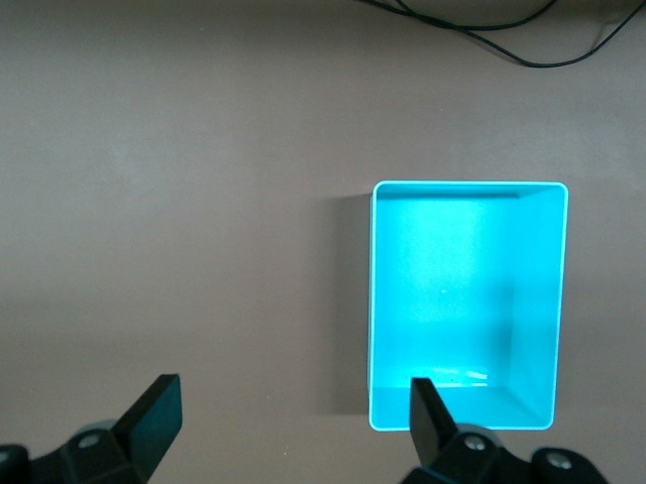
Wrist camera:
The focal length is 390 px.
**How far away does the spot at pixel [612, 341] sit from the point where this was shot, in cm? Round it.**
Roughly 60 cm.

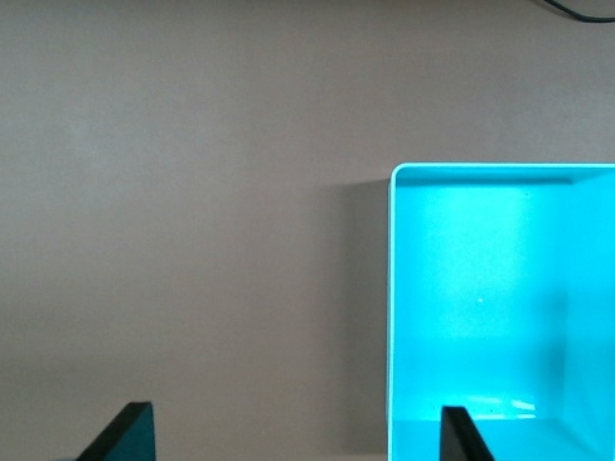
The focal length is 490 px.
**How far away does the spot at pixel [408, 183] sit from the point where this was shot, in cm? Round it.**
Roughly 58 cm.

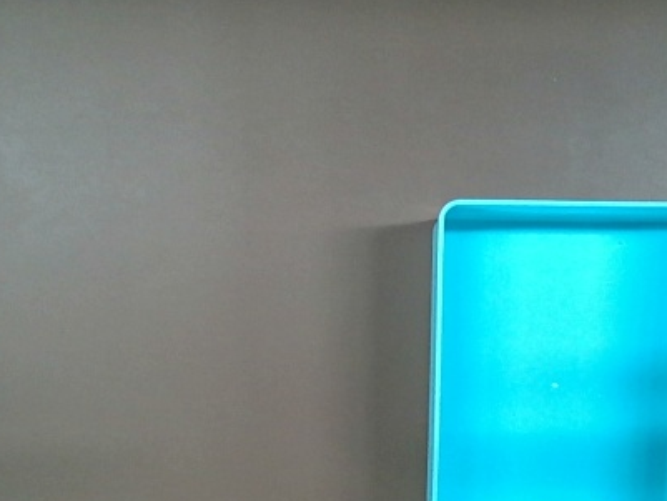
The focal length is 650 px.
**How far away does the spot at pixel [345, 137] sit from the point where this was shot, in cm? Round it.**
Roughly 57 cm.

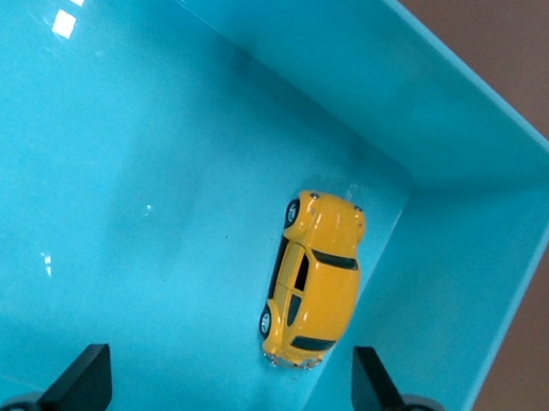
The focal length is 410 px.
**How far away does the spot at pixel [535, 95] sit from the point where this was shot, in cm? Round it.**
Roughly 34 cm.

